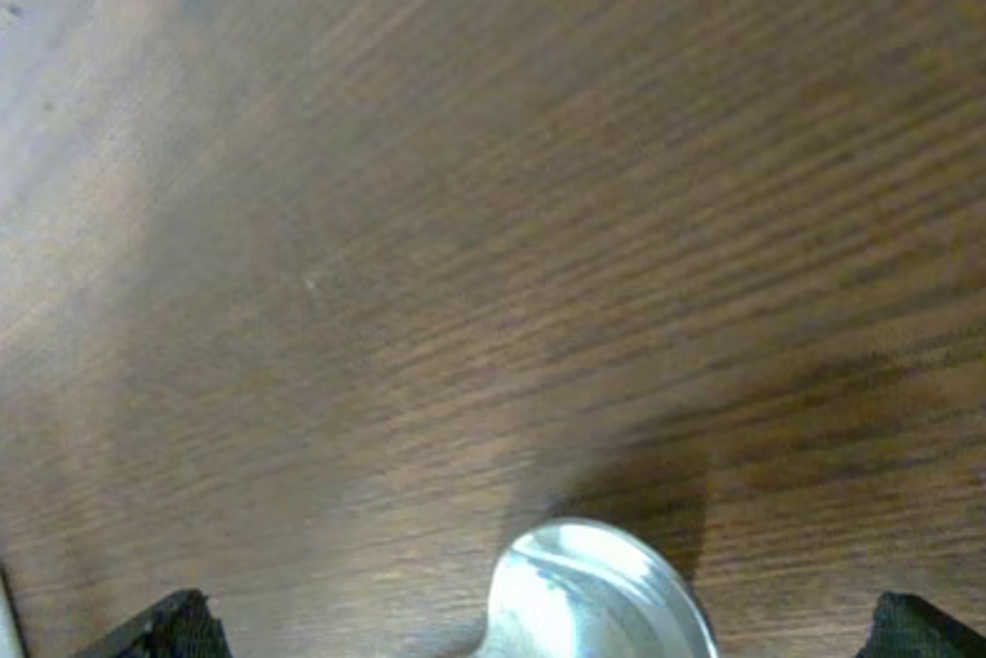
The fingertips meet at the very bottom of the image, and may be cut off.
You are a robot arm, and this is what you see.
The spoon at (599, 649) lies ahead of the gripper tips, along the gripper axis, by 3cm.
